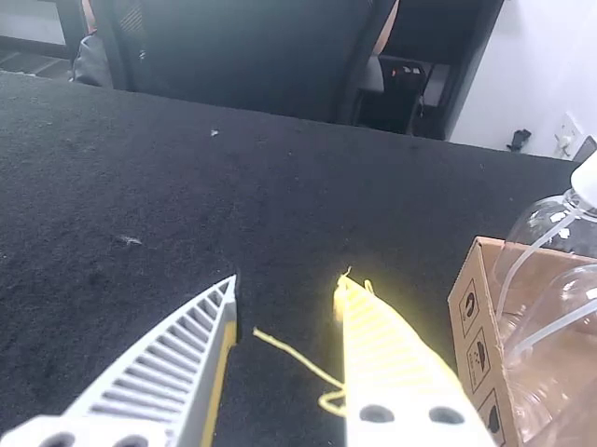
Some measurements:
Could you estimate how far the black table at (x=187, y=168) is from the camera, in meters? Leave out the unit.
0.334
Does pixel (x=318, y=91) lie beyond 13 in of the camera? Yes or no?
Yes.
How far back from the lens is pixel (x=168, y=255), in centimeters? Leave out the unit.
25.7
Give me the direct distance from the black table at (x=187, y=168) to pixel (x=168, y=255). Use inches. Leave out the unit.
3.9
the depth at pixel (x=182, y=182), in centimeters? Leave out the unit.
31.9
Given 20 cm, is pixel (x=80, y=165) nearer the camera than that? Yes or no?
No.
